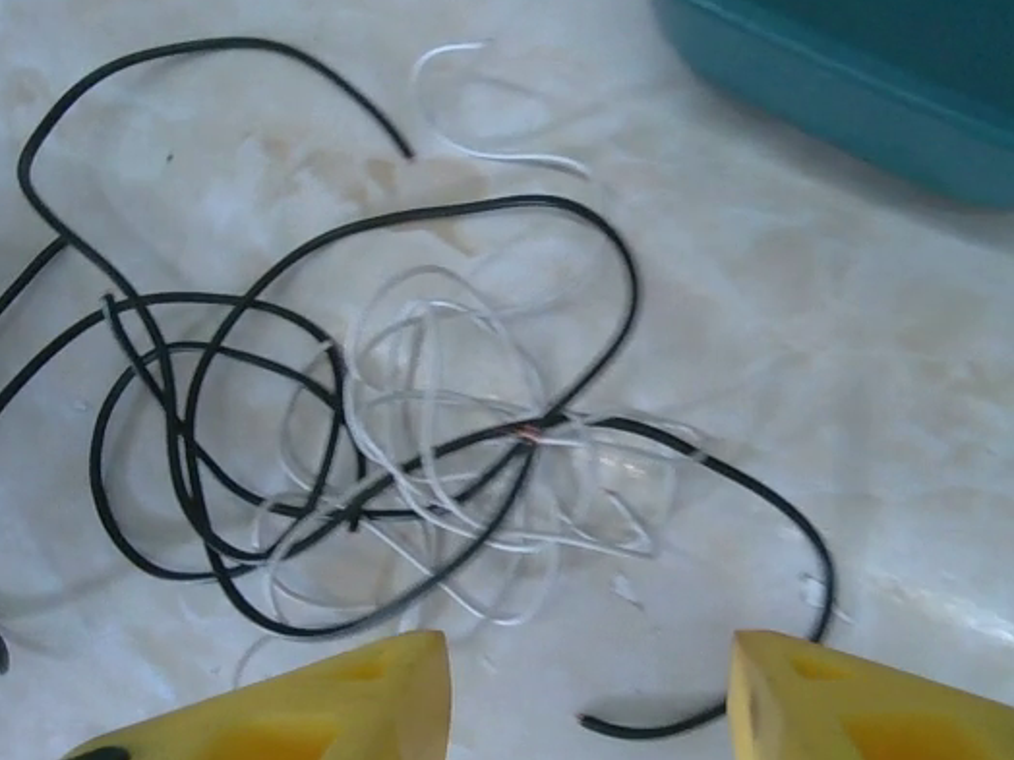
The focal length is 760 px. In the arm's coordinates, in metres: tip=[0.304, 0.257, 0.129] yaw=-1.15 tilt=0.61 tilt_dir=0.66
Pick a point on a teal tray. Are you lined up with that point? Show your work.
Teal tray: at (1007, 58)
Where the gripper would land, going straight down: (656, 568)
Error right in the image: about 0.098 m
Error up in the image: about 0.137 m
Image right, in the arm's axes = (cos(yaw), sin(yaw)) = (cos(-1.15), sin(-1.15)) = (0.408, -0.913)
Image up, in the arm's axes = (-sin(yaw), cos(yaw)) = (0.913, 0.408)
Move = error right * image right + error up * image up = 0.098 * (0.408, -0.913) + 0.137 * (0.913, 0.408) = (0.165, -0.034) m
Goal = tip + move = (0.304, 0.257) + (0.165, -0.034) = (0.469, 0.223) m
Distance to move = sqrt(0.165^2 + (-0.034)^2) = 0.168 m
Lined up (within 0.02 m)? 0.168 >= 0.02, so no
